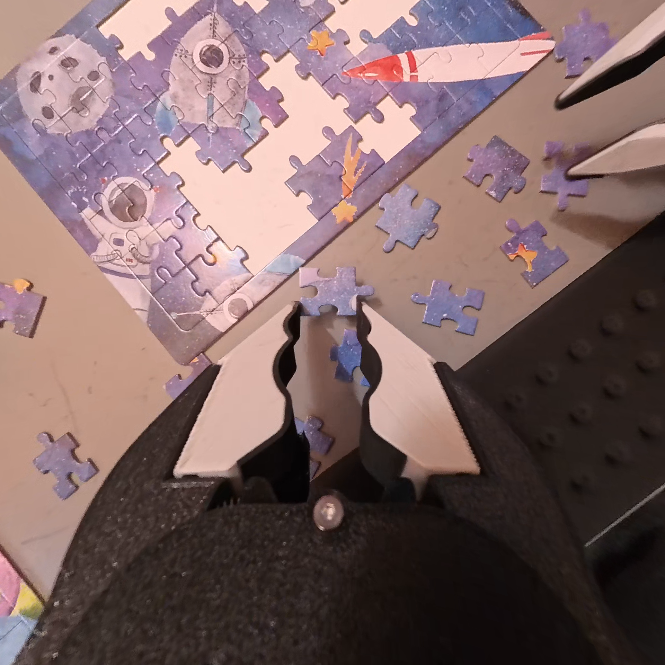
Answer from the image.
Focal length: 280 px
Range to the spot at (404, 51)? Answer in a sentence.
From the lens, the spot at (404, 51) is about 6.8in away.
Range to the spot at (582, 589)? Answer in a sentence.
From the lens, the spot at (582, 589) is about 1.8in away.
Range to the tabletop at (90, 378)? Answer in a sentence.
From the lens, the tabletop at (90, 378) is about 6.8in away.
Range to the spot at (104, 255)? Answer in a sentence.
From the lens, the spot at (104, 255) is about 6.8in away.
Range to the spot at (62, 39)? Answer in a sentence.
From the lens, the spot at (62, 39) is about 7.0in away.
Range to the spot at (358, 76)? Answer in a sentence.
From the lens, the spot at (358, 76) is about 6.8in away.
